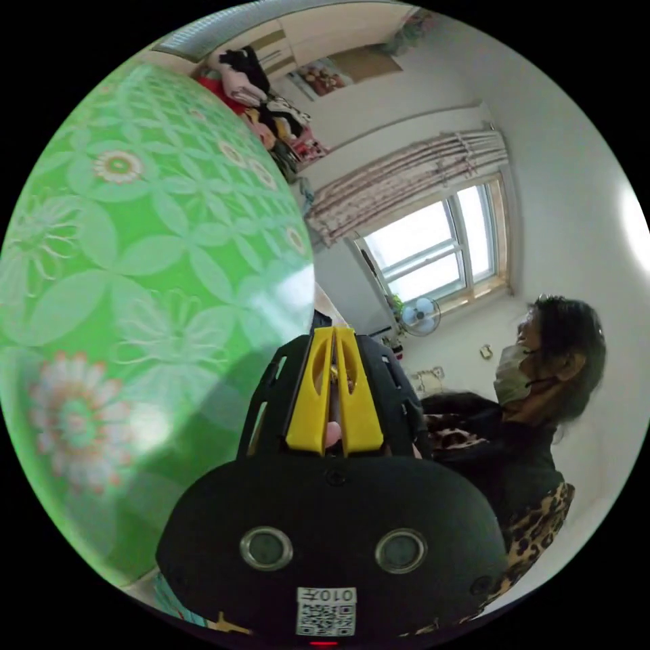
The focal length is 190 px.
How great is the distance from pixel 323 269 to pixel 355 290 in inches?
23.34

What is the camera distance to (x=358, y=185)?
1683 millimetres

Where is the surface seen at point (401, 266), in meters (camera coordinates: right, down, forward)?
(1.304, -1.135, 3.051)

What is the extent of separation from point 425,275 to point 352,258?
1544mm

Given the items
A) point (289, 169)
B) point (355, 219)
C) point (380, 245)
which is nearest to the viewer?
point (289, 169)

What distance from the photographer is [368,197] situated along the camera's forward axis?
1.773 metres

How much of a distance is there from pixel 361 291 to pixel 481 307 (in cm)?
244.5

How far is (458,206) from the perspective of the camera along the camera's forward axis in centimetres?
208.0

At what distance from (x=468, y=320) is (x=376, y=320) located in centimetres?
182.1

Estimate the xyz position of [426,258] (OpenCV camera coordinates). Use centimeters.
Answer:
(171.8, -125.7, 289.1)

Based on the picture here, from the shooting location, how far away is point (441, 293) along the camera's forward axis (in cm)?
327.2

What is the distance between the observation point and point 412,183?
1639 millimetres

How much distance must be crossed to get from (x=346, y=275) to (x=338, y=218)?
892mm

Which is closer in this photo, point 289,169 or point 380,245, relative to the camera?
point 289,169

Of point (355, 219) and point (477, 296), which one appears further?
point (477, 296)

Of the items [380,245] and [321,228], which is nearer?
[321,228]

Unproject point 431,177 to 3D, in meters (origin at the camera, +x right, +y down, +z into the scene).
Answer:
(1.197, -1.758, 1.540)

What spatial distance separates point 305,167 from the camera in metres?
1.694

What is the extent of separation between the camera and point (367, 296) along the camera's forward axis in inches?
116.26

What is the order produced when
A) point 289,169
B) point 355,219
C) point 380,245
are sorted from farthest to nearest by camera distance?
1. point 380,245
2. point 355,219
3. point 289,169

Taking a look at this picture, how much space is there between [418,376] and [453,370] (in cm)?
62.9

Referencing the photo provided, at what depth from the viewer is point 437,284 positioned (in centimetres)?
321.9

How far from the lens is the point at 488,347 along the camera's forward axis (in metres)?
2.515
